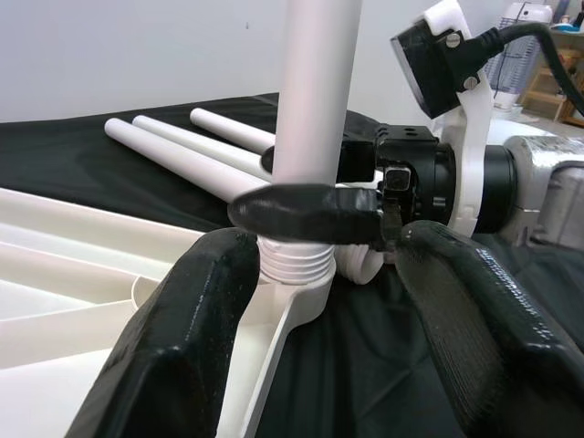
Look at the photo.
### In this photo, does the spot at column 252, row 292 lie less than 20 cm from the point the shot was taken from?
yep

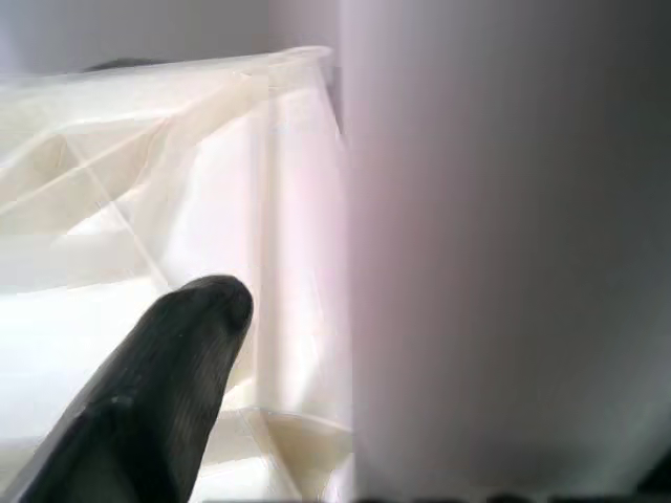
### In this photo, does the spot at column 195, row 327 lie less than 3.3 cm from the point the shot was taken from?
nope

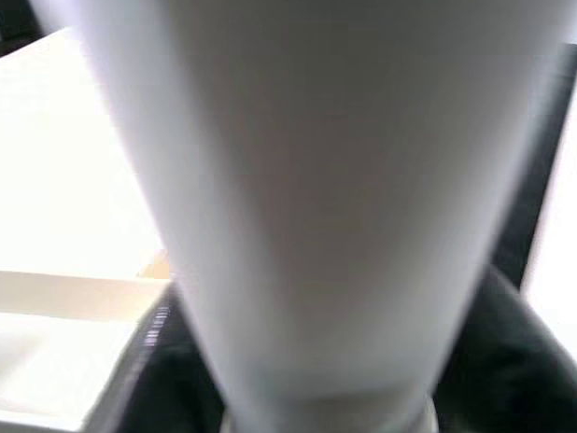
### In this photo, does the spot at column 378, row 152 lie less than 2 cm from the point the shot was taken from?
nope

